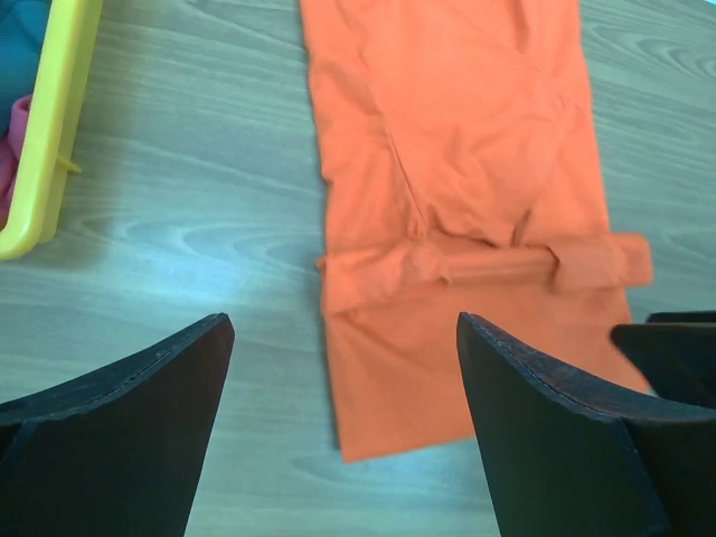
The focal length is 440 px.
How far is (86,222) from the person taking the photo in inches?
11.24

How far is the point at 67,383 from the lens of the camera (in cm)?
8.9

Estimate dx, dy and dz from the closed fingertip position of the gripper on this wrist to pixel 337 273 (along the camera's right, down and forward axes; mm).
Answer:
(-10, -17, 142)

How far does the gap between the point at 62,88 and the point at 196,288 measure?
13.7 centimetres

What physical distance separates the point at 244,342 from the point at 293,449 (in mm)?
83

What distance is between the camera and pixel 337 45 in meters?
0.323

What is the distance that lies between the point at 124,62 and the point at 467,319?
0.296 meters

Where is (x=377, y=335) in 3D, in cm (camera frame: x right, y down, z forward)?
(1.2, 4.3, 31.4)

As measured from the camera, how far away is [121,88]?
0.965 feet

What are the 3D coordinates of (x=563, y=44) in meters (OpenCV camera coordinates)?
(0.171, -0.195, 0.366)

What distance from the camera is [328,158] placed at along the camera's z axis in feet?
1.041

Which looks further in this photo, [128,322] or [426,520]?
[426,520]

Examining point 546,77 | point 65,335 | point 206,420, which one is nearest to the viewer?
point 206,420

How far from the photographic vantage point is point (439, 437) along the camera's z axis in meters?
0.319

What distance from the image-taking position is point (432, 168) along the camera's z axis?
32.8 cm

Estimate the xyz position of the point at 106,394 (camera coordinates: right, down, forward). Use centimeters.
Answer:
(-4.8, 2.3, 8.2)

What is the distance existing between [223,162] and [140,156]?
0.054 meters

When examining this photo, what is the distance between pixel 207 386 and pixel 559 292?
305mm

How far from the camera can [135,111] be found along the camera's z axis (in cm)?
29.6

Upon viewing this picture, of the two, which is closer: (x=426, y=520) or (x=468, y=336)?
(x=468, y=336)

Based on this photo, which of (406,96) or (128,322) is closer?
(128,322)

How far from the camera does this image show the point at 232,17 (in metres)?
0.314

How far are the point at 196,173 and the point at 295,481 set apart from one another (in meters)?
0.227

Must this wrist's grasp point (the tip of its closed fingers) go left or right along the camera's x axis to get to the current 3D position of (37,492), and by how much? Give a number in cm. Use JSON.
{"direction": "left", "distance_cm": 4.1}

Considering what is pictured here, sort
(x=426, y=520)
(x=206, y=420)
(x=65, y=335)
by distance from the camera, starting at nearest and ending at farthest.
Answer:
(x=206, y=420), (x=65, y=335), (x=426, y=520)

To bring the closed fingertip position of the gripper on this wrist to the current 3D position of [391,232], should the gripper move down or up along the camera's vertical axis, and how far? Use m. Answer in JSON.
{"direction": "up", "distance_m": 0.048}

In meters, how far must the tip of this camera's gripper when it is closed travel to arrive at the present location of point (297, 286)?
0.170
